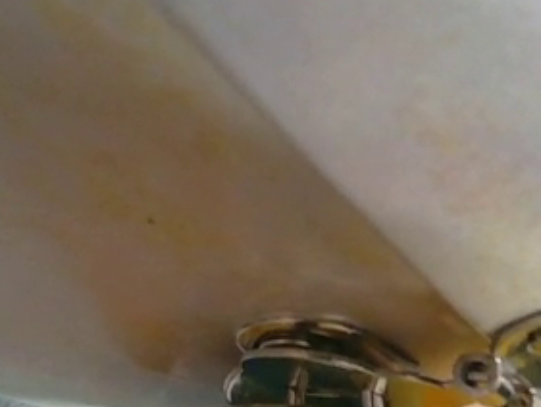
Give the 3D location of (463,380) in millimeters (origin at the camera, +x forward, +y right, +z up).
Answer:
(82, 21, -19)

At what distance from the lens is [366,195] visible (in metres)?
0.063

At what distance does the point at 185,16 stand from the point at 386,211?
0.080ft

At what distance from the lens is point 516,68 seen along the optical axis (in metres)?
0.052

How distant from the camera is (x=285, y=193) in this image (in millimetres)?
64

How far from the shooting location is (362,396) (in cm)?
8.2

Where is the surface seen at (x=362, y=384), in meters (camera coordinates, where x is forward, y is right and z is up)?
(0.082, 0.010, -0.019)

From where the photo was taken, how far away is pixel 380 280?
0.073 meters

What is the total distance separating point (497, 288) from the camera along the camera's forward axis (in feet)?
0.233

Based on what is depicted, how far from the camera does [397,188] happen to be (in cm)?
6.1

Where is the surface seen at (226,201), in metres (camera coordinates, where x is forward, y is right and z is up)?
(0.066, -0.004, 0.000)

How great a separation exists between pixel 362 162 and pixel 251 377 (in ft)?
0.113

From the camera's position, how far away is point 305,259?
0.235 ft

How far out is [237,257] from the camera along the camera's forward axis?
0.073 metres

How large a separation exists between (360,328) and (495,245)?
20 millimetres

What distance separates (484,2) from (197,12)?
0.061 feet

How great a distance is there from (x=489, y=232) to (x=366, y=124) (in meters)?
0.016

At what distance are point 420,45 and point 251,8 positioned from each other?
0.012m
